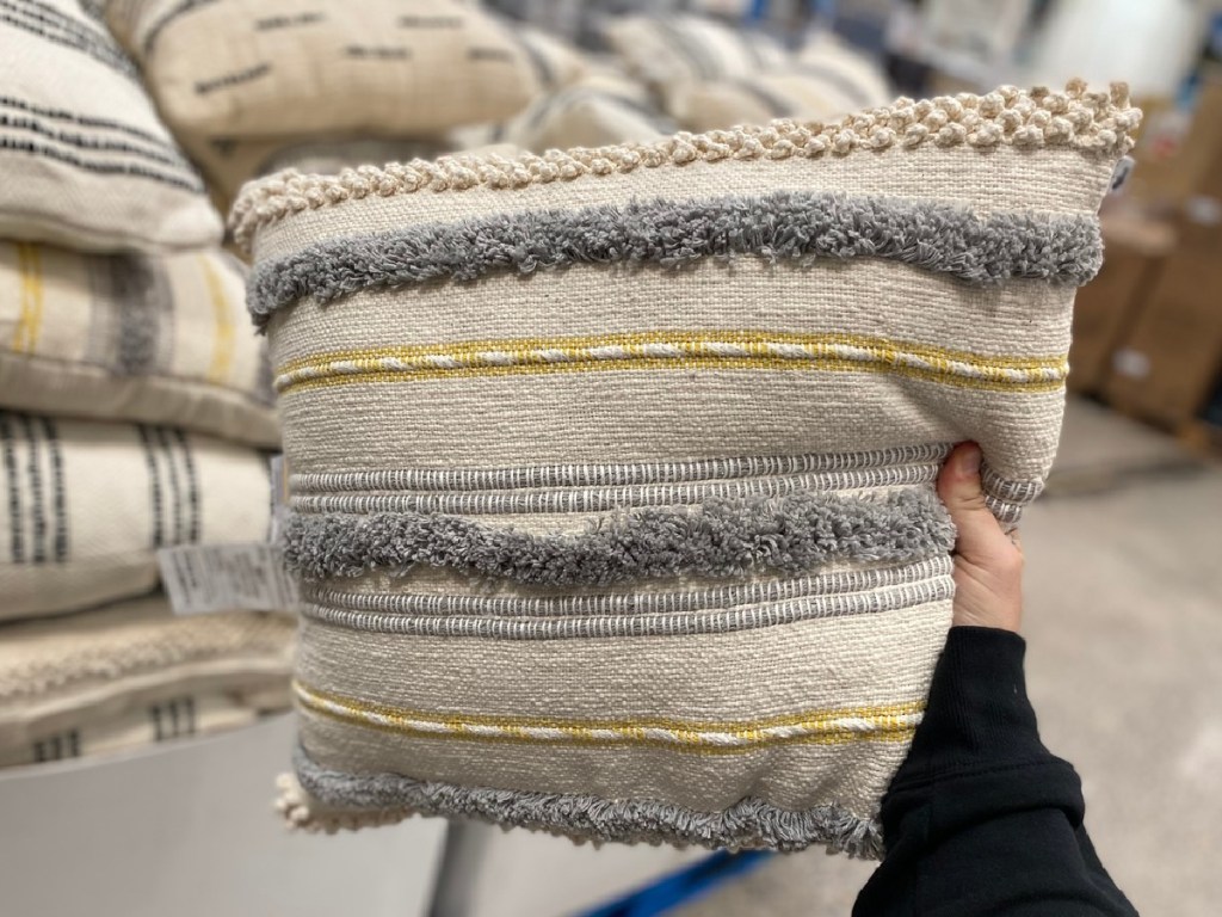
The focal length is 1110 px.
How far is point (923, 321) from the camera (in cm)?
55.9
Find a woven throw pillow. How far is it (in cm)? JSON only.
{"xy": [660, 456], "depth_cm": 58.9}
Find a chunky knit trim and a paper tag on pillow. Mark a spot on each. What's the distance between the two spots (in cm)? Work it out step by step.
Chunky knit trim: pixel (744, 142), depth ≈ 58.5 cm
Paper tag on pillow: pixel (226, 578), depth ≈ 83.1 cm
Offset across the image ≈ 44.1 cm
Depth offset = 83.1 - 58.5 = 24.6 cm
Distance = √(offset across the image² + depth offset²) = √(44.1² + 24.6²) = 50.5 cm
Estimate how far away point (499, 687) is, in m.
0.616
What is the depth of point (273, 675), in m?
0.899
